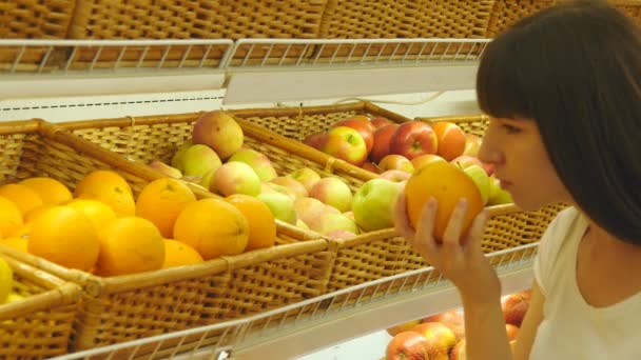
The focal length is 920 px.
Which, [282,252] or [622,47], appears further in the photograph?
[282,252]

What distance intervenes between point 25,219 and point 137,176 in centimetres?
28

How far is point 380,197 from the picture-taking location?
6.09ft

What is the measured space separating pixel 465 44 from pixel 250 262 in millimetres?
782

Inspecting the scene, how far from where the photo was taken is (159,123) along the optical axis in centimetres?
213

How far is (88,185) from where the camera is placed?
5.15ft

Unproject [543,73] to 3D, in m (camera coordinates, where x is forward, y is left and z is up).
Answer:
(1.20, -0.29, 0.14)

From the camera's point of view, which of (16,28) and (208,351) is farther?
(208,351)

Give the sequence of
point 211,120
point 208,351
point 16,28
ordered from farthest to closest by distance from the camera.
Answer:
1. point 211,120
2. point 208,351
3. point 16,28

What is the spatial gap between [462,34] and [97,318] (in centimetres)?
106

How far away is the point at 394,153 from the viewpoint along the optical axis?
7.96ft

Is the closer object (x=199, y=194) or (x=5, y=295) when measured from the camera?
(x=5, y=295)

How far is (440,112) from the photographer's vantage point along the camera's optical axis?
332 cm

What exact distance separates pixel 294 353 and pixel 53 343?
0.46 m

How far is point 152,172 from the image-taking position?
167cm

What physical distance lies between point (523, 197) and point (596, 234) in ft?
0.98

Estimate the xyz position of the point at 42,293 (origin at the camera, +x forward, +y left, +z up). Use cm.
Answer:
(114, 34, -14)

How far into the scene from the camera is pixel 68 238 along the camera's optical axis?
49.0 inches

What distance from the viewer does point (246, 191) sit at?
6.01 ft

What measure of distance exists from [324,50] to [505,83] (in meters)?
0.47

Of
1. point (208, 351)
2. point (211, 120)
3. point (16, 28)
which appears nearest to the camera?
point (16, 28)

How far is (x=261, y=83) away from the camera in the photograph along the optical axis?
1.44 meters

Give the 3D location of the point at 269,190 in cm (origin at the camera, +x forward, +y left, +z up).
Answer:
(189, 10, -2)
